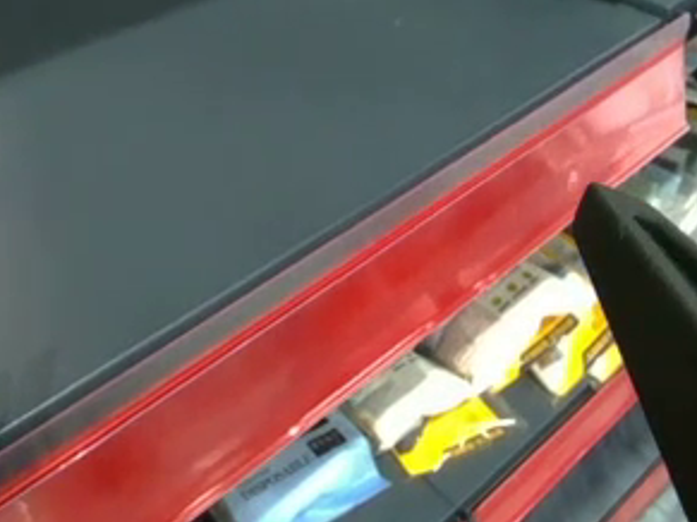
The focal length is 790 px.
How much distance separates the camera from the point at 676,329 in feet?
0.353

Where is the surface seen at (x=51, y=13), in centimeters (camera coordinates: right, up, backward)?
(-12.4, 10.4, -31.2)

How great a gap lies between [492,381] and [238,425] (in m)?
0.484

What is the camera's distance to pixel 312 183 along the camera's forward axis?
24.7cm

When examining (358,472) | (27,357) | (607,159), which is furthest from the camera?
(358,472)

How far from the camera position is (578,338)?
70.3cm

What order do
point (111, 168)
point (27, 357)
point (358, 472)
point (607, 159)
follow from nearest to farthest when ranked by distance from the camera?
point (27, 357)
point (111, 168)
point (607, 159)
point (358, 472)

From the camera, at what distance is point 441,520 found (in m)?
0.618

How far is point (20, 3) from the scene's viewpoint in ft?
1.036

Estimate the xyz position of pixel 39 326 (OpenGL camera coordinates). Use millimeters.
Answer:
(-81, -17, -197)

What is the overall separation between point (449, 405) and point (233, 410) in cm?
46.0

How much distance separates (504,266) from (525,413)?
0.430 meters

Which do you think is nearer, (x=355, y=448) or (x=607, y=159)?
(x=607, y=159)

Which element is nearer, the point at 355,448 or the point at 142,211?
the point at 142,211

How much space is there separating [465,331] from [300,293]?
466 millimetres

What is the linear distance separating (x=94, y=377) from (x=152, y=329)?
20 mm

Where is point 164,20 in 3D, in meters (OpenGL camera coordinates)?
(-0.076, 0.099, -0.313)

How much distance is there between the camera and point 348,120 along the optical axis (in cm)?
27.2

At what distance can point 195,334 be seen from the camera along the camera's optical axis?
0.664ft

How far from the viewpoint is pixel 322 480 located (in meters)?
0.581

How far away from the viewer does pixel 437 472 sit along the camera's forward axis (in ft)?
2.098

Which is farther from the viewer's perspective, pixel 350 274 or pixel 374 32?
pixel 374 32

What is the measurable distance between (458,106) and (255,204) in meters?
0.088
